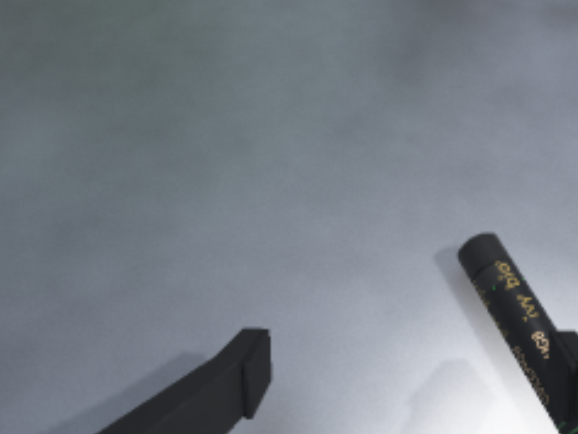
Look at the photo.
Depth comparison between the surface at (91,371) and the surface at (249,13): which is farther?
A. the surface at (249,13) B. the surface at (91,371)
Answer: A
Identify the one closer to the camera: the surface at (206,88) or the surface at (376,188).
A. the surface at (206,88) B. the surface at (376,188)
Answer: B
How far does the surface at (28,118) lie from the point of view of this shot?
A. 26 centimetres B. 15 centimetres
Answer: A
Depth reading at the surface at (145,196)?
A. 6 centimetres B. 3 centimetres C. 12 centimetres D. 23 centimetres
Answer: D
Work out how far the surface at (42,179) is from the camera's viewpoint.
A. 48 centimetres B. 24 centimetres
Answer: B
